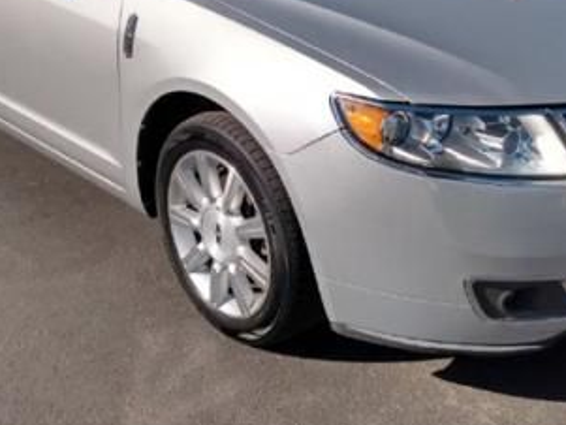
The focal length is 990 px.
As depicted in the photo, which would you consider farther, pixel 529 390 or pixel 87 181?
pixel 87 181

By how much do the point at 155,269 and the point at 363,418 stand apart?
1.16 m

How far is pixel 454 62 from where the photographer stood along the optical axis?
2.57m

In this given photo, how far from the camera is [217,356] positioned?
3.18m

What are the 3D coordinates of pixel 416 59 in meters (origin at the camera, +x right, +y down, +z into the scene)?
(0.35, -0.40, 2.59)

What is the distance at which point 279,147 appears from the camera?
8.81 ft

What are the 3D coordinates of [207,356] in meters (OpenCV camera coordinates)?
(-0.24, 0.45, 3.18)

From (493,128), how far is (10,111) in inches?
89.9

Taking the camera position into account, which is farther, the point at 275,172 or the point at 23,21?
the point at 23,21

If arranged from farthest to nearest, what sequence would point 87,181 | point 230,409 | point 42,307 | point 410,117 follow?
point 87,181, point 42,307, point 230,409, point 410,117

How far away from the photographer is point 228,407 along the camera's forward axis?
293cm

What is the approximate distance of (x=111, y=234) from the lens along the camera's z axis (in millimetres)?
3997

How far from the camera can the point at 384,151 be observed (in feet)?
8.19

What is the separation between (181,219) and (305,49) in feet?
2.81

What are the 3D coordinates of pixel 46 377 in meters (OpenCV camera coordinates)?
(-0.73, 0.50, 3.10)

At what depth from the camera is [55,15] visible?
11.5ft

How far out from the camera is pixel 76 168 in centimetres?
377

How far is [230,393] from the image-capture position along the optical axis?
299 cm

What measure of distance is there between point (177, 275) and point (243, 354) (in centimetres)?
38

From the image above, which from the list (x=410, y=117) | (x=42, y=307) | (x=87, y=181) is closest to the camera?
(x=410, y=117)

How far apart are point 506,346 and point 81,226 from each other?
2.02 meters

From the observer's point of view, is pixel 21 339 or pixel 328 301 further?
pixel 21 339

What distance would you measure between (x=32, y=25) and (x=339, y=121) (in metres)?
1.62
